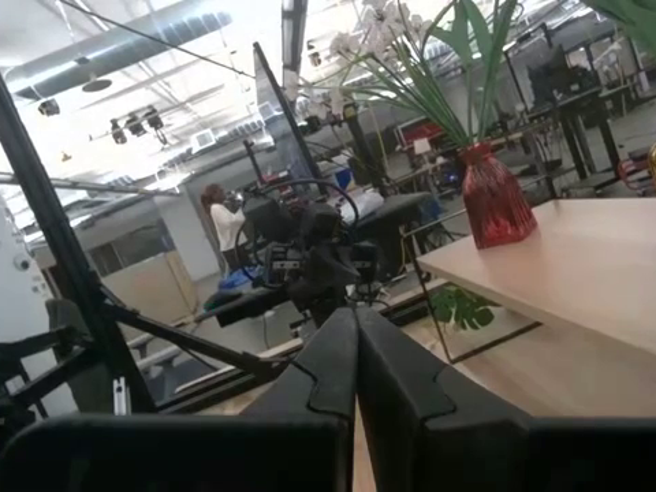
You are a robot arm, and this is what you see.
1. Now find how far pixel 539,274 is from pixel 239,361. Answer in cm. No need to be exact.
55 centimeters.
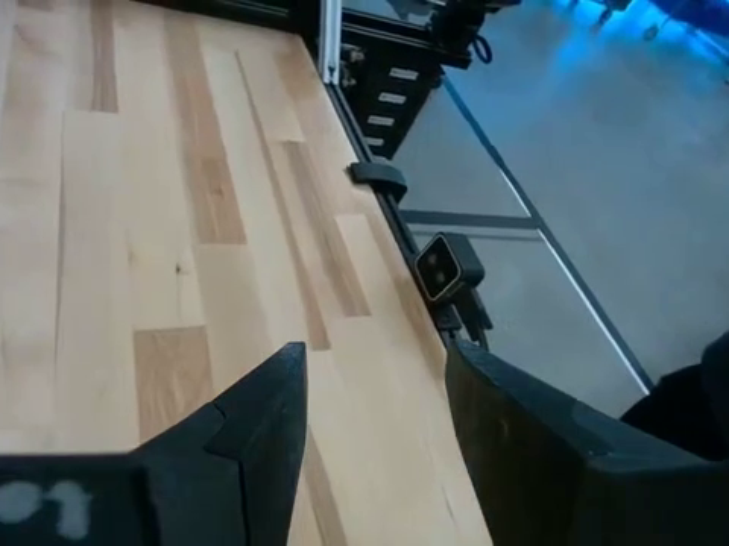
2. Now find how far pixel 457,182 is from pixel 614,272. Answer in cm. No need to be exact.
79 centimeters.
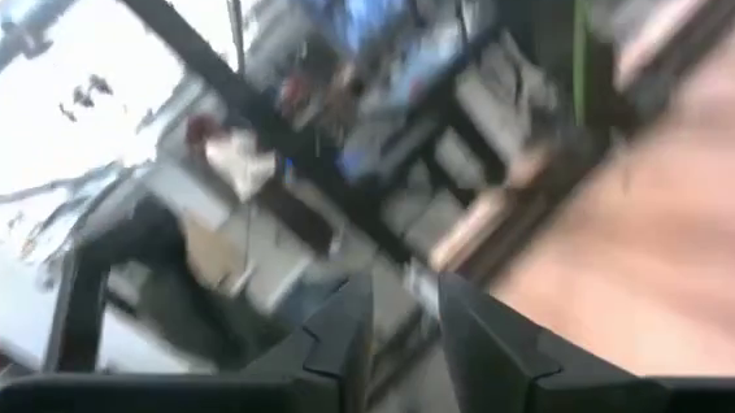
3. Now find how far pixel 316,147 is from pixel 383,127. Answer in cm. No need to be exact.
84 centimeters.
